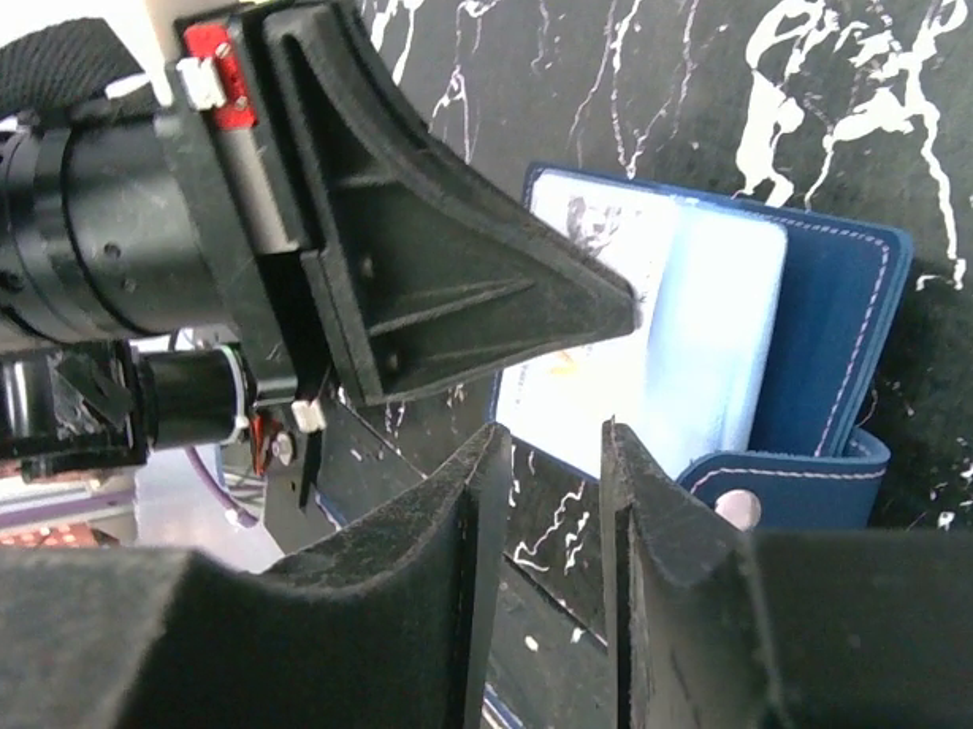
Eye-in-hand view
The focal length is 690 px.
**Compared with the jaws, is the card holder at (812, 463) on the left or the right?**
right

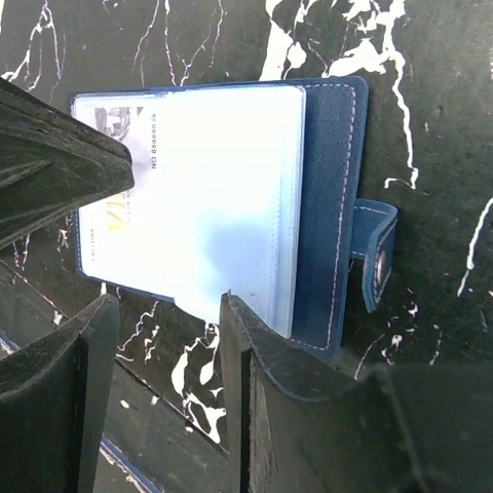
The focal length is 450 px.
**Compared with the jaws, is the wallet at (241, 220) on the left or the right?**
right

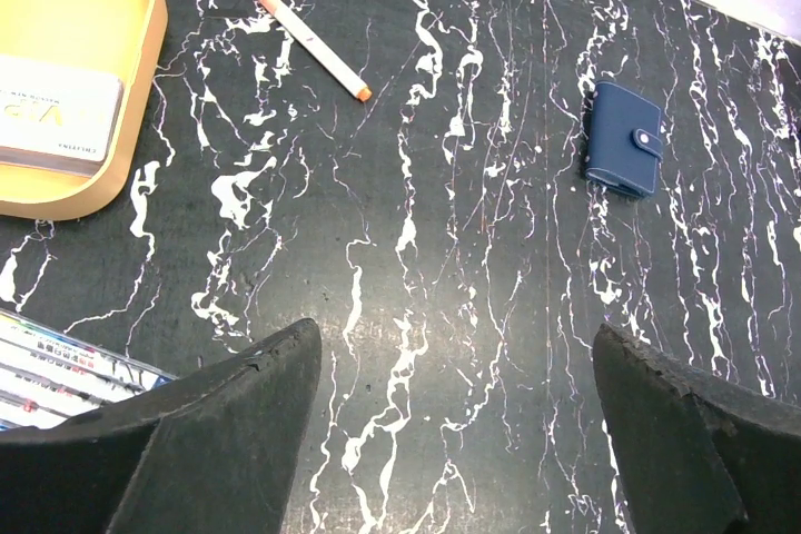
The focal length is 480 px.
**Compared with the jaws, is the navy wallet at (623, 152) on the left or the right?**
right

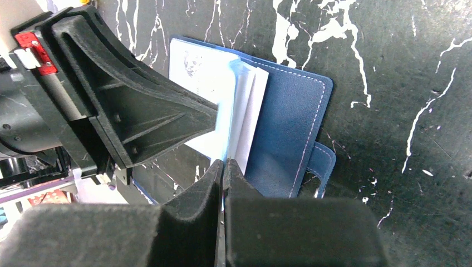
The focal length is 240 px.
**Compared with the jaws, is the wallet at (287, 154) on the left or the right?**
right

